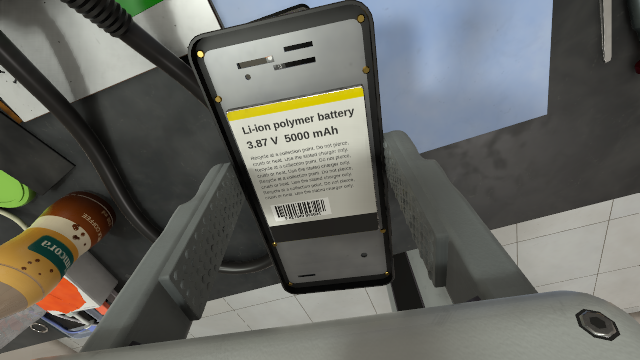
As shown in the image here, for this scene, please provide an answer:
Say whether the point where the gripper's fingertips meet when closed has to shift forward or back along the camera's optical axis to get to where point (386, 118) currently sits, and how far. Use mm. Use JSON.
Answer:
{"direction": "forward", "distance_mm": 115}

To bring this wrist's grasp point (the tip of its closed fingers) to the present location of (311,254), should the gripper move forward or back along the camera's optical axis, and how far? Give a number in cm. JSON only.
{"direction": "forward", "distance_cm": 3.1}

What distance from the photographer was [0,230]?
34.1 centimetres

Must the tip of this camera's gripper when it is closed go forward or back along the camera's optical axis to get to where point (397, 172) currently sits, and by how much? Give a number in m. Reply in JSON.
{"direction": "back", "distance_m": 0.037}

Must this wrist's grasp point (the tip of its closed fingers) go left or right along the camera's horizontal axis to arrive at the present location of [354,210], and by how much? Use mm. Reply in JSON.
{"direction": "right", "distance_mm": 24}

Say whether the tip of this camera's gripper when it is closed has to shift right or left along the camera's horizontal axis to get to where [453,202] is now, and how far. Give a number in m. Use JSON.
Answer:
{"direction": "right", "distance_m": 0.044}

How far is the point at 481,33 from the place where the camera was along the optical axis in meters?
0.22

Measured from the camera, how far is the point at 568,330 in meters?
0.04

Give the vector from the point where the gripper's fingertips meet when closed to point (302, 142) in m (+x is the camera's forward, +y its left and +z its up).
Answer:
(-0.014, 0.003, 0.008)

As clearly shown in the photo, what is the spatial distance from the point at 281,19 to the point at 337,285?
0.16m

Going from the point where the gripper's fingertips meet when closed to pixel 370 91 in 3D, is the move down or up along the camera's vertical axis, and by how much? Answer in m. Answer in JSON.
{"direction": "up", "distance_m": 0.029}

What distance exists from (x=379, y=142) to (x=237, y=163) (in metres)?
0.07

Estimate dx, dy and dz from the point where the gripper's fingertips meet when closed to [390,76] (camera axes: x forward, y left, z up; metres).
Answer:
(0.095, -0.066, 0.080)

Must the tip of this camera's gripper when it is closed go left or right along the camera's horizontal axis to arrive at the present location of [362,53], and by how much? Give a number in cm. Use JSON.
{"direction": "right", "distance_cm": 2.3}

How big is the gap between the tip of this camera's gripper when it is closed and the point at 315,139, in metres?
0.02

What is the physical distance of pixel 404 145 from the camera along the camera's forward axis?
4.57 inches

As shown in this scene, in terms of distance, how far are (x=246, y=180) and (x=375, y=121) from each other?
73mm

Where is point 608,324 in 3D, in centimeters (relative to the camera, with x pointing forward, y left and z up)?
(3.7, -3.8, -1.9)

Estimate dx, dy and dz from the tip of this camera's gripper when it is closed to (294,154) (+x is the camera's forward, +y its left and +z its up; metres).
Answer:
(-0.011, 0.007, 0.003)

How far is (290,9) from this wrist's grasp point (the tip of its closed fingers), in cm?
14.0
